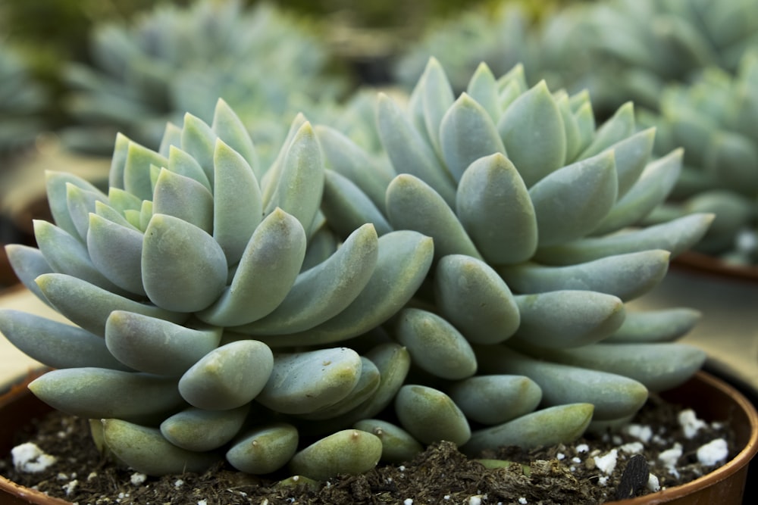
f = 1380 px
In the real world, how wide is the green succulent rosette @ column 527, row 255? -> 0.085 m
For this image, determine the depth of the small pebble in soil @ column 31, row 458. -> 0.291 m
